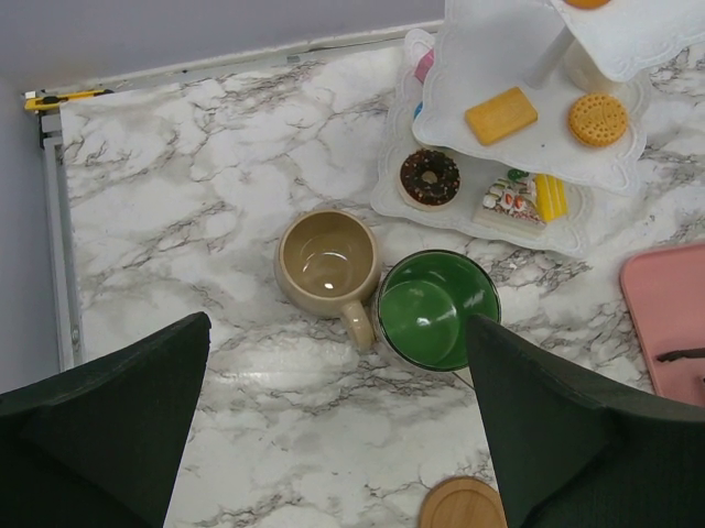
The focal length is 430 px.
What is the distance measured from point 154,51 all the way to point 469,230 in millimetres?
419

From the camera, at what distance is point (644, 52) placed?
24.1 cm

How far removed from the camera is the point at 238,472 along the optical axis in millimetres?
415

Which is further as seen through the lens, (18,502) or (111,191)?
(111,191)

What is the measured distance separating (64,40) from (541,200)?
0.545 m

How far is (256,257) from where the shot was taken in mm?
465

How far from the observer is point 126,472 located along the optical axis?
95 mm

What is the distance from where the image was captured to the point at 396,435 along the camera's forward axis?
43.2cm

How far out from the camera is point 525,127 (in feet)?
1.223

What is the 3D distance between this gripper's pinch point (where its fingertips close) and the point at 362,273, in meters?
0.255

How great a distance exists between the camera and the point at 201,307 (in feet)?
1.476

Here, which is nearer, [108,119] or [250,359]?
[250,359]

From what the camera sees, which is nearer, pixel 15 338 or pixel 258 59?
pixel 15 338

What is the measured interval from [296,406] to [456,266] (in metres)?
0.210

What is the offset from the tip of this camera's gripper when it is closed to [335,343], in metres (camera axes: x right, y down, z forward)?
(-0.015, 0.059, 0.300)

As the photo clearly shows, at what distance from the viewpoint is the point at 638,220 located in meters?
0.504

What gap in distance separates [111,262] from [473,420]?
412mm

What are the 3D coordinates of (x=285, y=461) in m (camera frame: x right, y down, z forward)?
(-0.069, 0.188, 0.420)

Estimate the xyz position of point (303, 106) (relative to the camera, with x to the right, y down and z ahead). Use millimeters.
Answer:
(-63, -194, 512)

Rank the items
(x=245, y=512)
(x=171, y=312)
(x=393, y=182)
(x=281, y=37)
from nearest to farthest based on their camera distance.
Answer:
(x=245, y=512) → (x=171, y=312) → (x=393, y=182) → (x=281, y=37)

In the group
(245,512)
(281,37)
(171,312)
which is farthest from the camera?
(281,37)

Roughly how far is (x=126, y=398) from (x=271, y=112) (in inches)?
18.39

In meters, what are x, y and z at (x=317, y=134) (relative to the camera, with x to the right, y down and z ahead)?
(-0.045, -0.158, 0.504)

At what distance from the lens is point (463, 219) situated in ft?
1.565

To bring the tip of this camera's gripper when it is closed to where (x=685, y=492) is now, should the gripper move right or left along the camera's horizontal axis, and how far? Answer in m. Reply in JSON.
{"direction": "right", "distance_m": 0.049}

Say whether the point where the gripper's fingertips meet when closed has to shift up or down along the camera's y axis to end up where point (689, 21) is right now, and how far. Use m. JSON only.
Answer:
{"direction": "up", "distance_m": 0.165}

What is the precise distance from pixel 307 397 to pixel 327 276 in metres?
0.124
